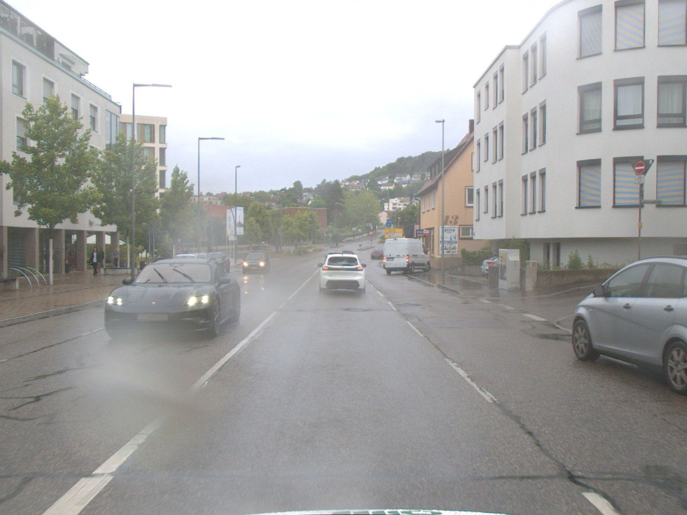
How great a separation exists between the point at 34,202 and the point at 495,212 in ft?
79.0

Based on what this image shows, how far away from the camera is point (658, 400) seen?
7.56 meters

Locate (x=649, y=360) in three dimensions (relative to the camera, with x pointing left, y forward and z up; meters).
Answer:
(-3.87, 8.72, -1.24)

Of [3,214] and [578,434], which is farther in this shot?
[3,214]

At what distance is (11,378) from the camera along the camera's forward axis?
28.9 feet

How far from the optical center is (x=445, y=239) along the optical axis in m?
57.4

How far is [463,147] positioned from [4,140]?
113 feet

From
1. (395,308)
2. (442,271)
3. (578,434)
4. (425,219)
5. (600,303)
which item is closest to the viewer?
(578,434)

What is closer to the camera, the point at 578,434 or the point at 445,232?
the point at 578,434

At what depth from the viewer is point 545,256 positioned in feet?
105

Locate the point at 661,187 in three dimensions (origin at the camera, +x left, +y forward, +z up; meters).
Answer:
(-11.83, 25.62, 2.47)

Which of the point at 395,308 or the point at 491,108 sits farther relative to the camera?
the point at 491,108

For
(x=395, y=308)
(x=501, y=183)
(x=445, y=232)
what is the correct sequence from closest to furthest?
1. (x=395, y=308)
2. (x=501, y=183)
3. (x=445, y=232)

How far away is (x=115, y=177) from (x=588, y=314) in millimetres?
41922

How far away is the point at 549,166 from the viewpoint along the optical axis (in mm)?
29225

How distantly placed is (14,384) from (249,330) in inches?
234

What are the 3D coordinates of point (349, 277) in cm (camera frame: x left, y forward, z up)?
(-22, 2451, -66)

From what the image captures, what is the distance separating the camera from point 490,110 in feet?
125

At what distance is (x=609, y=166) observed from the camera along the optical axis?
26.3 metres

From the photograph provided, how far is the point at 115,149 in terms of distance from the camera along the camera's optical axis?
47736mm

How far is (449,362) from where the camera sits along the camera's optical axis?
979cm

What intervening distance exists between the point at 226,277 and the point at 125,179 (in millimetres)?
35597

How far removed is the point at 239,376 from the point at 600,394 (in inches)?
167
